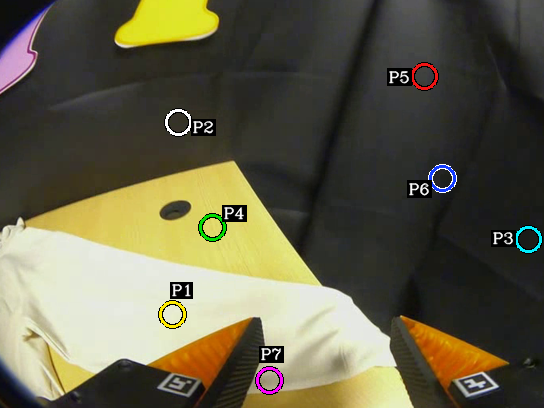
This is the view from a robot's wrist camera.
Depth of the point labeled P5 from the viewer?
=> approximately 35.0 cm
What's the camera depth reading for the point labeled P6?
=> approximately 40.8 cm
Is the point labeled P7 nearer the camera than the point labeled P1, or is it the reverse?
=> the point labeled P7
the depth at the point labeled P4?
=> approximately 36.3 cm
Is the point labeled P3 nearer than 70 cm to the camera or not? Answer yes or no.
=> yes
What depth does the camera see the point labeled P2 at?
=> approximately 43.6 cm
